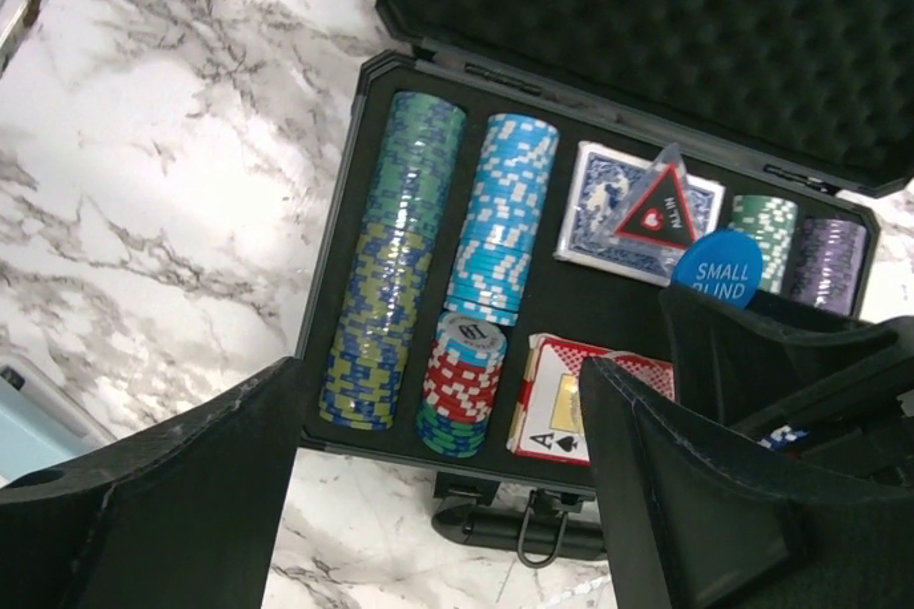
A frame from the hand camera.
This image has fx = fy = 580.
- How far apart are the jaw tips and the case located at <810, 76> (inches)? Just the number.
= 12.1
